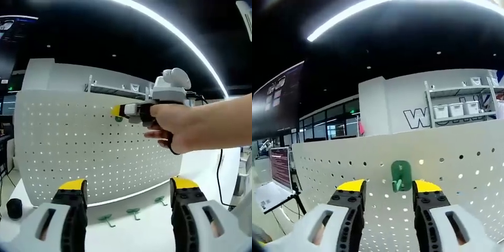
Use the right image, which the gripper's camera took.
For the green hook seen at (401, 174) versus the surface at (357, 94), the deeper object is the surface at (357, 94).
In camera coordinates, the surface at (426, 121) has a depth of 238 cm.
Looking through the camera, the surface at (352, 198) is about 7 cm away.
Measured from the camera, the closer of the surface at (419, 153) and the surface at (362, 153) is the surface at (419, 153).
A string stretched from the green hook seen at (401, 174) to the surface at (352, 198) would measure 8 cm.
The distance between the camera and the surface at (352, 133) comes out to 362 cm.
